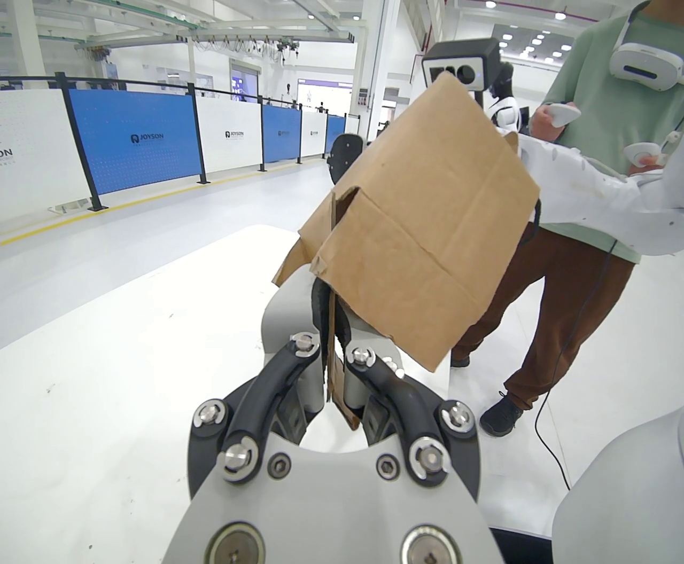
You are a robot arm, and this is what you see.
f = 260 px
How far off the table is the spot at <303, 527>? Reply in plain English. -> Its height is 24 cm.
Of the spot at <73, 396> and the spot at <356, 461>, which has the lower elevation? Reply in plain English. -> It's the spot at <73, 396>.
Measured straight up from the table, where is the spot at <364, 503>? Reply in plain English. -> Its height is 24 cm.
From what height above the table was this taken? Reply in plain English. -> It's 31 cm up.
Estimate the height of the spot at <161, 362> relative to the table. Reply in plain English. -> Its height is 0 cm.
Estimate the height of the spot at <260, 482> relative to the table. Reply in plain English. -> Its height is 24 cm.
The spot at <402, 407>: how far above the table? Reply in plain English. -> Its height is 24 cm.
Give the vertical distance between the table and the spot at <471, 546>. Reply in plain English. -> It's 24 cm up.
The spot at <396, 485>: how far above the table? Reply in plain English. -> Its height is 24 cm.
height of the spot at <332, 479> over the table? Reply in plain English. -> Its height is 24 cm.
